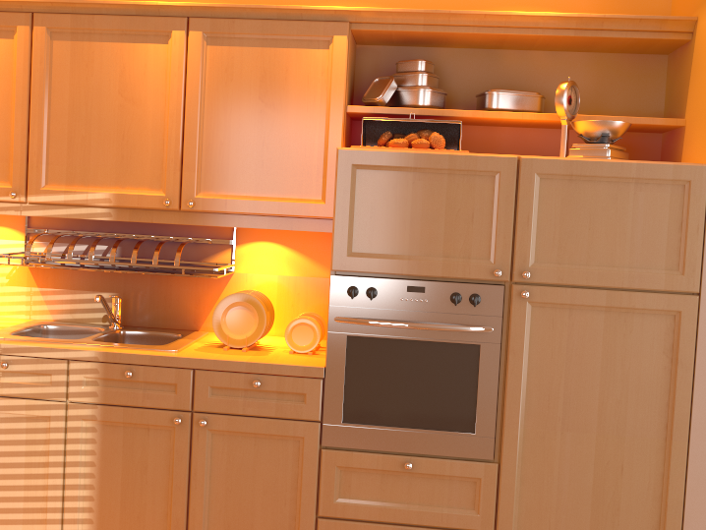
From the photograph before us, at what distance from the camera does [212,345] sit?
3249mm

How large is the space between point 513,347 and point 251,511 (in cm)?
106

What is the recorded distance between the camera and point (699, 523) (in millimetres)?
2884

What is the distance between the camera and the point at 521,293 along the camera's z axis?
2.86 m

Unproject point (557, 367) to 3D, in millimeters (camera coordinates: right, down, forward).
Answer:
(670, 336, 2899)

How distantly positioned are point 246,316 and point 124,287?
2.23ft

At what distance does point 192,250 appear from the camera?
11.7 feet

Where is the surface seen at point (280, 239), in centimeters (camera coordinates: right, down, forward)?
(-29, -10, 354)

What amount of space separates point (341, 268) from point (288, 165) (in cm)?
51

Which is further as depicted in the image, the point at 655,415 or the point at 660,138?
the point at 660,138

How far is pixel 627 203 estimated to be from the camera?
285cm

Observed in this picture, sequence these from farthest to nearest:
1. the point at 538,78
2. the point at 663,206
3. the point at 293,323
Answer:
the point at 538,78 > the point at 293,323 > the point at 663,206

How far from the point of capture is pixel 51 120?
10.7ft

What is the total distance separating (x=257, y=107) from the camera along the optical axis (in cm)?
319

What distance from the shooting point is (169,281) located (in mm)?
3582

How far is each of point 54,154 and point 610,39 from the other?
6.86 ft

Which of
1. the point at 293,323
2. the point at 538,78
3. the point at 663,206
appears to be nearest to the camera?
the point at 663,206

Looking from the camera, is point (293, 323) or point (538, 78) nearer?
point (293, 323)

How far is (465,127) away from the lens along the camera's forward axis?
3.45m

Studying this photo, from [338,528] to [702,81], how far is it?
6.36 feet

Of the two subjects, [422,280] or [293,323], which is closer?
[422,280]

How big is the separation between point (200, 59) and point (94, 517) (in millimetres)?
1687

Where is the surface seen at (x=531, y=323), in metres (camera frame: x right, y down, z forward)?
(0.59, 0.19, 2.90)
